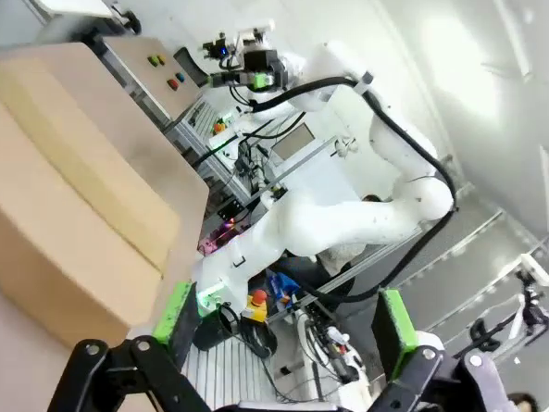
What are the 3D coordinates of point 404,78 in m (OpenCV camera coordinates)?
(1.417, -1.397, 3.316)

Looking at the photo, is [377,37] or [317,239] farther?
[377,37]

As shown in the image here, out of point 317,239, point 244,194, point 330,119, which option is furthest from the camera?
point 330,119

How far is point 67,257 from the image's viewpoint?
0.268m

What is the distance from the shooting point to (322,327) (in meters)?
1.204

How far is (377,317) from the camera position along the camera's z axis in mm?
147

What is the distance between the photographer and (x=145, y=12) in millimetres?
2709

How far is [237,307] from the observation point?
2.913 feet

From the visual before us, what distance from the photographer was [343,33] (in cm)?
304.6

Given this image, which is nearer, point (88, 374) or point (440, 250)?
point (88, 374)

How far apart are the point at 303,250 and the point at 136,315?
49.6 centimetres

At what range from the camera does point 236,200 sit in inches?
78.73

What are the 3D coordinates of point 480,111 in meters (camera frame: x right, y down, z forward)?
(1.785, -0.820, 2.452)

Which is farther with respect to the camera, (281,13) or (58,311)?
(281,13)

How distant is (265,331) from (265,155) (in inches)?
74.20

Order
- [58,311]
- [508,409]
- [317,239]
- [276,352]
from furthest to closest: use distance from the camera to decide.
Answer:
[276,352], [317,239], [58,311], [508,409]

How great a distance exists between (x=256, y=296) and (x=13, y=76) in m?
0.843

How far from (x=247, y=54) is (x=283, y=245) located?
1.438ft

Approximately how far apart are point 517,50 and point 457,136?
1.871 metres

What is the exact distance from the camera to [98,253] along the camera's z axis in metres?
0.310

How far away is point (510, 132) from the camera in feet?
7.135

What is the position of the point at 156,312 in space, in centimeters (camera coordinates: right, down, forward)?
(-18.4, 16.7, 48.8)

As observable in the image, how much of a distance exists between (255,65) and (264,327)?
781mm
